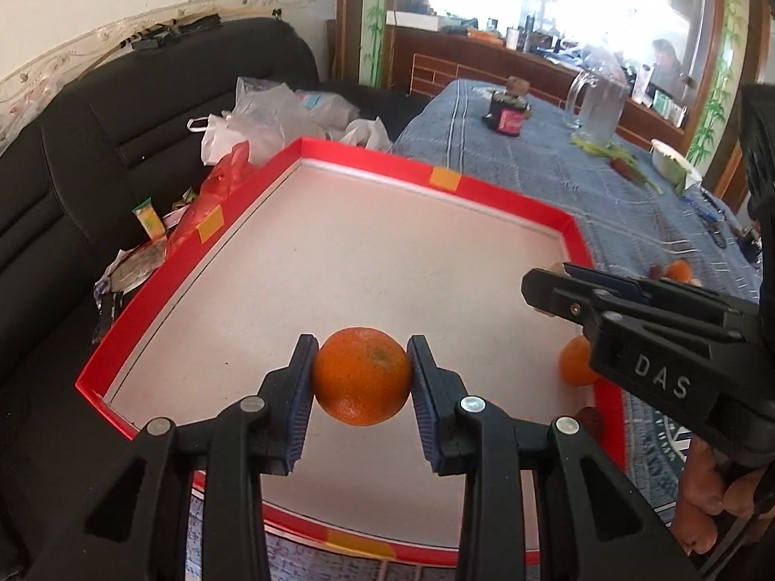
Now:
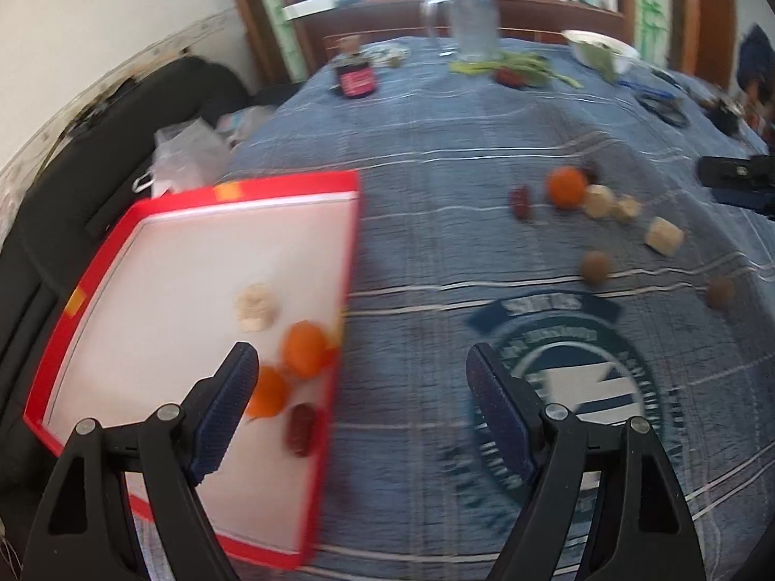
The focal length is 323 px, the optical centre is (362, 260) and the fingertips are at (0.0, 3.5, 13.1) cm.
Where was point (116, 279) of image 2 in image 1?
[259, 217]
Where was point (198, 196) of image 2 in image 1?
[397, 166]
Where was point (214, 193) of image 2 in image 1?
[427, 172]
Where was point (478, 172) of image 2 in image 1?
[624, 244]
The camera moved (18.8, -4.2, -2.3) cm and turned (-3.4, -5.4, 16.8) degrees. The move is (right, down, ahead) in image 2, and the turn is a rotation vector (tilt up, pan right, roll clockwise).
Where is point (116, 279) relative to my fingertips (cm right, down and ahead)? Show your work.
Match in image 1: (259, 217)
Lens distortion: too large to triangulate
Depth by eye ≈ 24.9 cm
Right of the camera ≈ -24.1 cm
Down from the camera ≈ 1.8 cm
Offset = (right, down, depth) - fingertips = (-24.1, 1.8, 24.9) - (0.0, 3.5, 13.1) = (-24.1, -1.7, 11.8) cm
Would closing now pinch that exact spot? no
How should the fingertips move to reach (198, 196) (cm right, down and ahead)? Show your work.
Match in image 1: (397, 166)
Lens distortion: too large to triangulate
Depth by eye ≈ 27.9 cm
Right of the camera ≈ -15.8 cm
Down from the camera ≈ -6.2 cm
Offset = (right, down, depth) - fingertips = (-15.8, -6.2, 27.9) - (0.0, 3.5, 13.1) = (-15.8, -9.7, 14.8) cm
Would closing now pinch that exact spot? no
